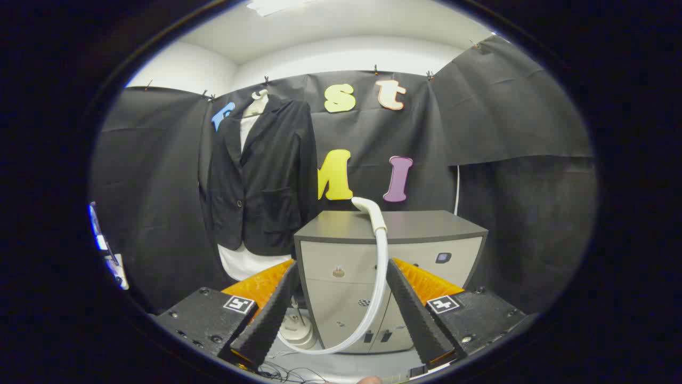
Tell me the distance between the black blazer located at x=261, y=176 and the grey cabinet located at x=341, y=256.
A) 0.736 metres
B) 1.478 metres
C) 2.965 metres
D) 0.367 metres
D
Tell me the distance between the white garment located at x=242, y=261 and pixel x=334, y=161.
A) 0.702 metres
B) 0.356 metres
A
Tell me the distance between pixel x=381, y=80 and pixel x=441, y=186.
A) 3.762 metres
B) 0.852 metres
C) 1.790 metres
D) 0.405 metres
B
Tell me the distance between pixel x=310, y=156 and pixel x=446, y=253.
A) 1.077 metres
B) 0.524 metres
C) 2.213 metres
B
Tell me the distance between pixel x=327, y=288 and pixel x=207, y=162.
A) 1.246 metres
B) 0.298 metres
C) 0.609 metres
A
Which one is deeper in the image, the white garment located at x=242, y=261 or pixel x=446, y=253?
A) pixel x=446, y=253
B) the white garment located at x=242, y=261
B
